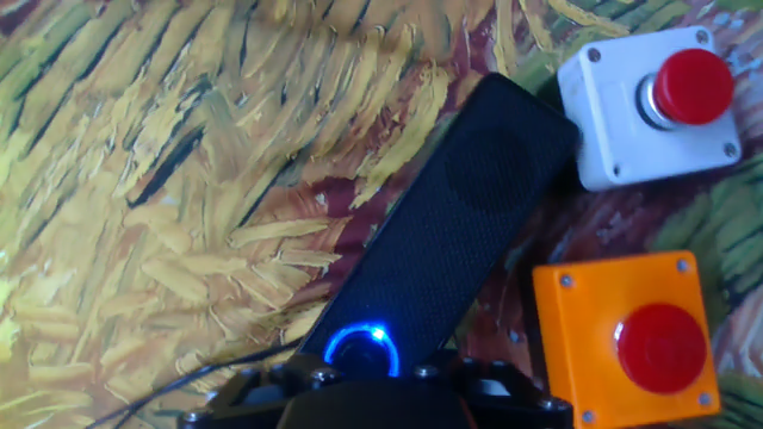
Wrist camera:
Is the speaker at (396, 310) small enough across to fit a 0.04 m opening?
no
